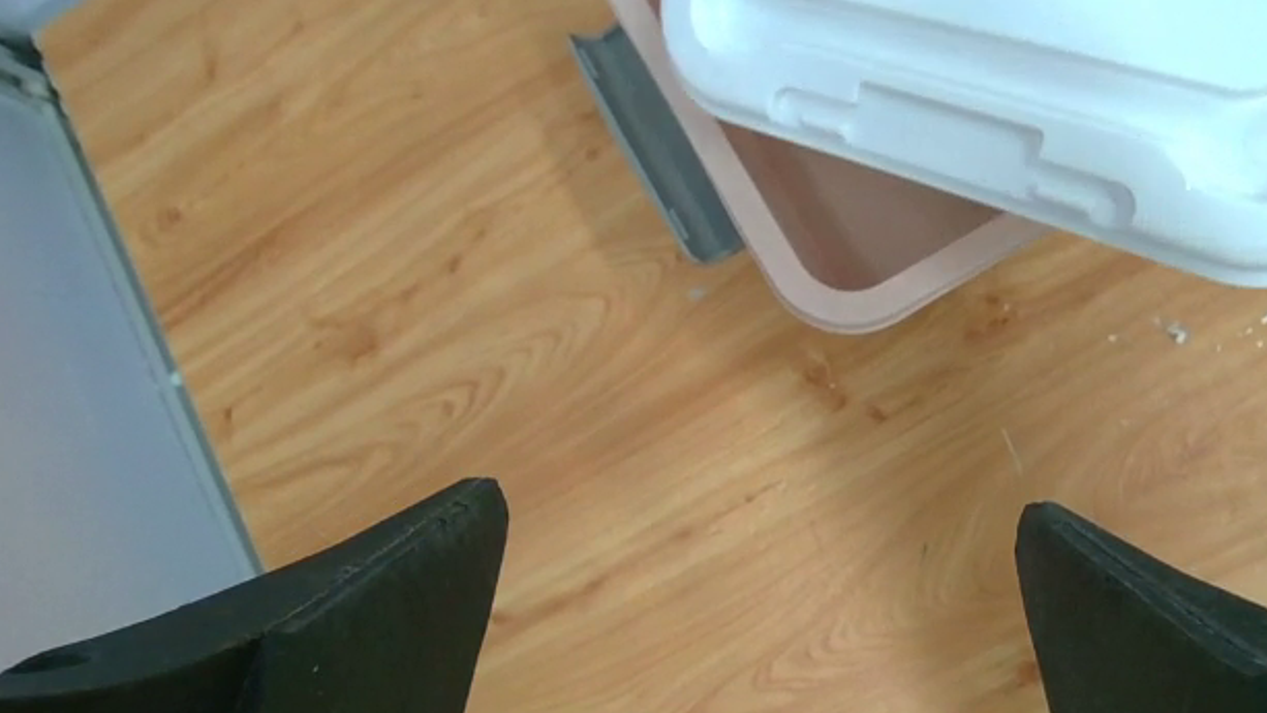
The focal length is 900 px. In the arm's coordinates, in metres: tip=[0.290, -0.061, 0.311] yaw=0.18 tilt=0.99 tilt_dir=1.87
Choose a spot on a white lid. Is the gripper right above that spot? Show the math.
White lid: pixel (1185, 79)
Going straight down, the gripper lands at: (875, 501)
Error right in the image ≈ 0.089 m
Error up in the image ≈ 0.104 m
Image right, in the arm's axes = (cos(yaw), sin(yaw)) = (cos(0.18), sin(0.18)) = (0.984, 0.179)
Image up, in the arm's axes = (-sin(yaw), cos(yaw)) = (-0.179, 0.984)
Move = error right · image right + error up · image up = 0.089 · (0.984, 0.179) + 0.104 · (-0.179, 0.984) = (0.069, 0.118) m
New position = tip + move = (0.290, -0.061) + (0.069, 0.118) = (0.359, 0.057) m
Length of the move = √(0.069² + 0.118²) = 0.137 m
Lined up (within 0.02 m)? 0.137 ≥ 0.02, so no
